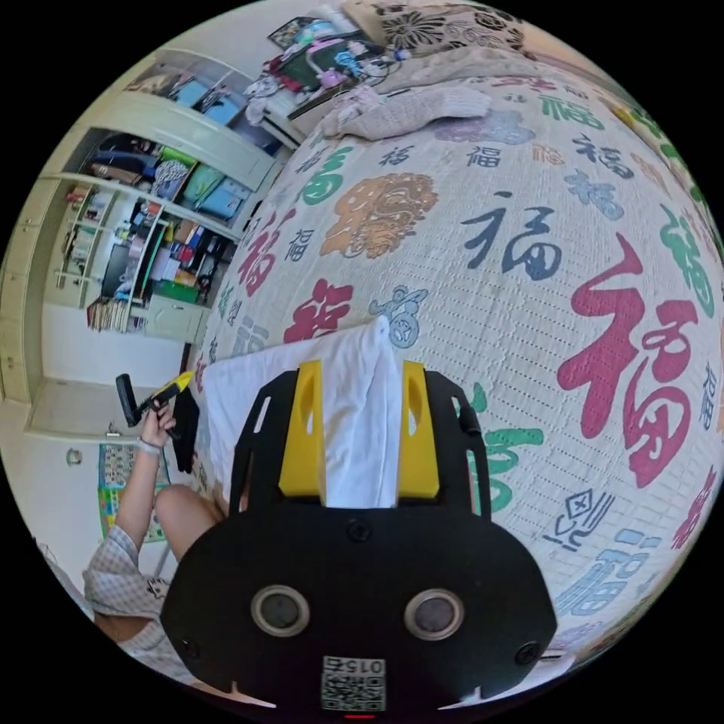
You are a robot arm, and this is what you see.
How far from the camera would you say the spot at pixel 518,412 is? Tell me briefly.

The distance between the lens and the spot at pixel 518,412 is 15.5 centimetres.

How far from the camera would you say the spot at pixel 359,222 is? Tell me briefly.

The distance between the lens and the spot at pixel 359,222 is 29.1 centimetres.

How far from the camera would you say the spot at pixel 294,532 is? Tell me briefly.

The distance between the lens and the spot at pixel 294,532 is 4.3 centimetres.

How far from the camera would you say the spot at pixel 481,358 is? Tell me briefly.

The distance between the lens and the spot at pixel 481,358 is 18.1 centimetres.

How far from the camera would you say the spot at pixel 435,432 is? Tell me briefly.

The distance between the lens and the spot at pixel 435,432 is 7.6 centimetres.

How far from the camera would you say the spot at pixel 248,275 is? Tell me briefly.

The distance between the lens and the spot at pixel 248,275 is 47.5 centimetres.

